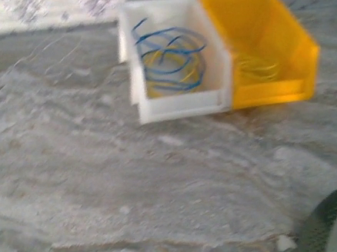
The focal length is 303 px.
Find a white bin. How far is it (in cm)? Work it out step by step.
Pixel: (183, 110)
Opposite edges: (127, 63), (227, 50)
Apparent size = sqrt((227 - 127)^2 + (63 - 50)^2) = 101 px
Actual size ≈ 12.6 cm
Depth = focal length * actual size / apparent size = 303 * 12.6 / 101 = 37.8 cm
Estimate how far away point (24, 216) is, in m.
0.334
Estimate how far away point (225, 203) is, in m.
0.350
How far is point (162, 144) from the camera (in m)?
0.393
